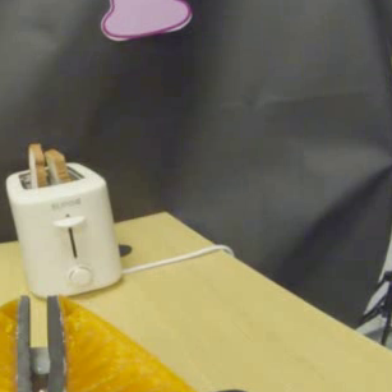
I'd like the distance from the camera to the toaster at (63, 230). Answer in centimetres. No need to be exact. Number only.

50

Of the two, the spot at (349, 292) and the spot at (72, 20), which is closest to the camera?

spot at (72, 20)

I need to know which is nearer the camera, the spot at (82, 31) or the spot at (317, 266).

spot at (82, 31)

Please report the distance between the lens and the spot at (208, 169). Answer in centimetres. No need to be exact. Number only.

81

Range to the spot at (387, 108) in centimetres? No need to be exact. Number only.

82

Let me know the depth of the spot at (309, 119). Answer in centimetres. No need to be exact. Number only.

80

